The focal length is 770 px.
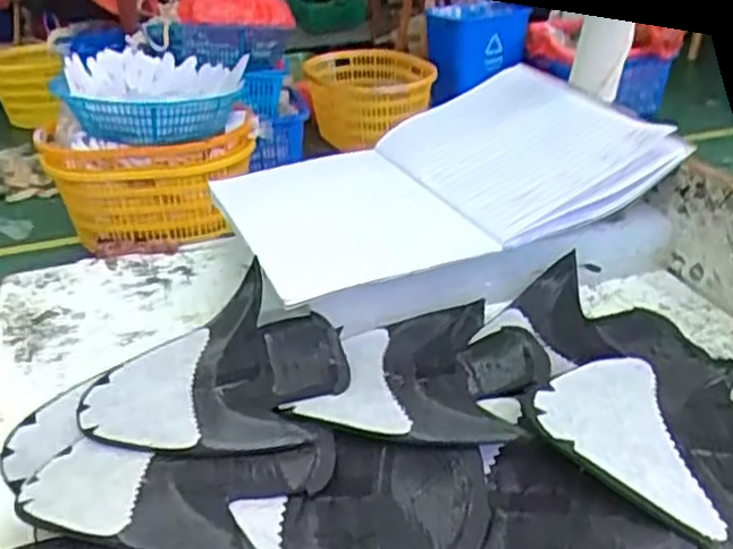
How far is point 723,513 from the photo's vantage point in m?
0.364

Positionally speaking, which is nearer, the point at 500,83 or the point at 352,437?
the point at 352,437

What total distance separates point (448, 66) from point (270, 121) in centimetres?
57.3

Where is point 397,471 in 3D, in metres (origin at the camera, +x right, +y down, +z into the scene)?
(0.016, 0.102, 0.400)

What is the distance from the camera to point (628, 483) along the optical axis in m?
0.369

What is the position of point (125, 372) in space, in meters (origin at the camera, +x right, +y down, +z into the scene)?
(-0.167, 0.068, 0.534)

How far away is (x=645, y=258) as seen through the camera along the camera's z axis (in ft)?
2.009

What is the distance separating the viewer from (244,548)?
1.165 feet

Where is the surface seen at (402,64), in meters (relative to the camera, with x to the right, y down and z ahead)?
(0.108, -0.634, 2.318)

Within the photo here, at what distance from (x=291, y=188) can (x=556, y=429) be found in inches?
14.76

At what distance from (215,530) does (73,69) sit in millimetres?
2619

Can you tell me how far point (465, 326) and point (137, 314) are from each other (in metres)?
0.256

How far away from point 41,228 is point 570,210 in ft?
6.561

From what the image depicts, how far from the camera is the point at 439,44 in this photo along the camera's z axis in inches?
85.62

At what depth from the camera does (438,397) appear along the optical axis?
45.1 centimetres

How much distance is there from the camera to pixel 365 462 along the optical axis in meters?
0.413

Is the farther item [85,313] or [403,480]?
[85,313]

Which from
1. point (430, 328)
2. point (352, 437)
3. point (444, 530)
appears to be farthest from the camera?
point (430, 328)

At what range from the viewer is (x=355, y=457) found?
41.7 centimetres

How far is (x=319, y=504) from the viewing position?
0.390m

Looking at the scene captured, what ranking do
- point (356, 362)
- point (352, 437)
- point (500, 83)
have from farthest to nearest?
point (500, 83)
point (356, 362)
point (352, 437)

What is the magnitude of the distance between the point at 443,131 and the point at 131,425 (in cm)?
39.2

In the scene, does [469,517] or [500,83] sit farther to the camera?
[500,83]
